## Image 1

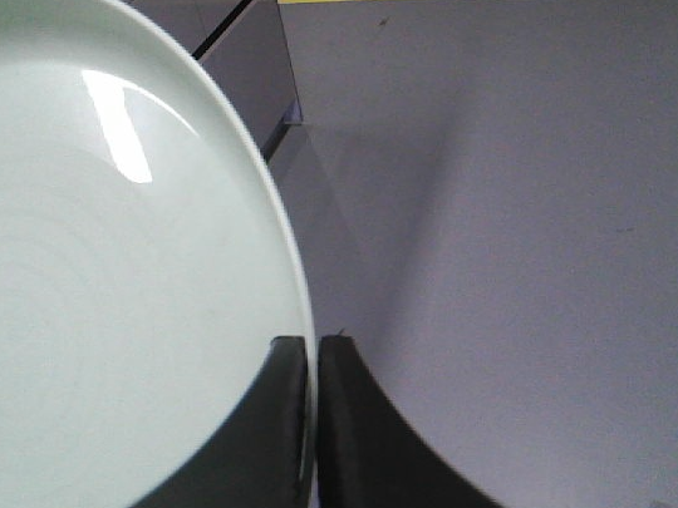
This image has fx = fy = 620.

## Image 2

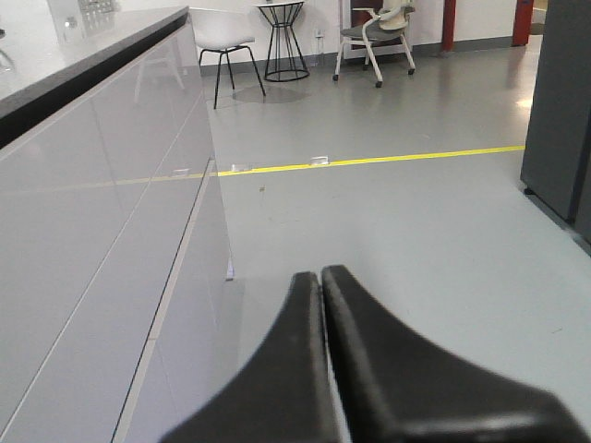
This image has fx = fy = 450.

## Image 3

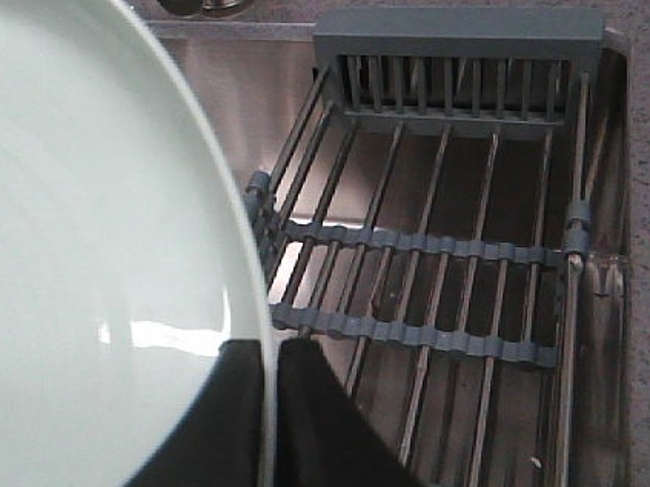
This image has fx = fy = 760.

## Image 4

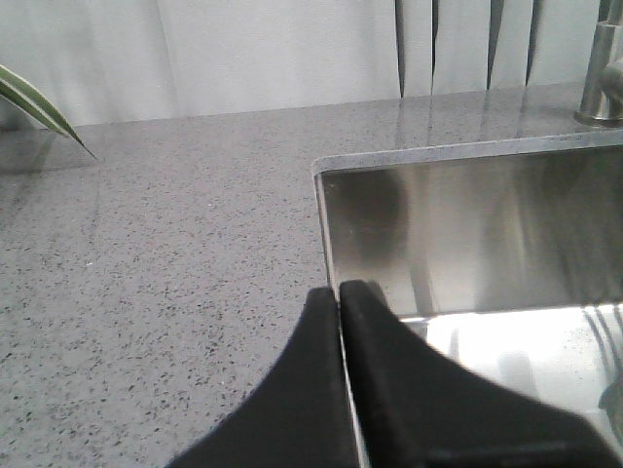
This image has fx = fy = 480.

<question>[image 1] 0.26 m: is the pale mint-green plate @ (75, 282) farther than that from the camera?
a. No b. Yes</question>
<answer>a.</answer>
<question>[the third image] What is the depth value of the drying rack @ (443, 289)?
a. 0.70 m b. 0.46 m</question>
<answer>b.</answer>
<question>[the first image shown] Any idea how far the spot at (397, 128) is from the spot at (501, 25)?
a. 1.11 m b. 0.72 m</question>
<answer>b.</answer>
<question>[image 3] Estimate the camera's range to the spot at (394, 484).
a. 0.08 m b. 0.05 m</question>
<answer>a.</answer>
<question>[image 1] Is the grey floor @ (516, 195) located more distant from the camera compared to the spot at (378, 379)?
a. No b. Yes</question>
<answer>b.</answer>
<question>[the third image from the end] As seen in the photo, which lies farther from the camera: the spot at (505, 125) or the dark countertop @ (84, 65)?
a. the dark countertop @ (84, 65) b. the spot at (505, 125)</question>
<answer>b.</answer>
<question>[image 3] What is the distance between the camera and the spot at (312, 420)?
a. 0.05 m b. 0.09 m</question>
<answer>b.</answer>
